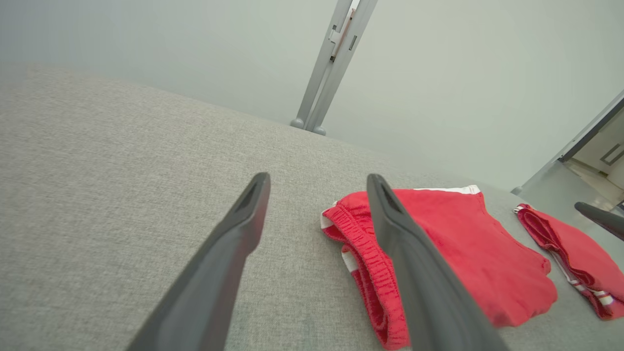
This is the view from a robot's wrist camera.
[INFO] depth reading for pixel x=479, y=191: 15.2 in
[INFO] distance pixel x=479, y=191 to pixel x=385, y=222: 15.4 in
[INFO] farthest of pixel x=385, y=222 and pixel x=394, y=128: Pixel x=394, y=128
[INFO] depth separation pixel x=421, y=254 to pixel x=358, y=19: 19.0 in
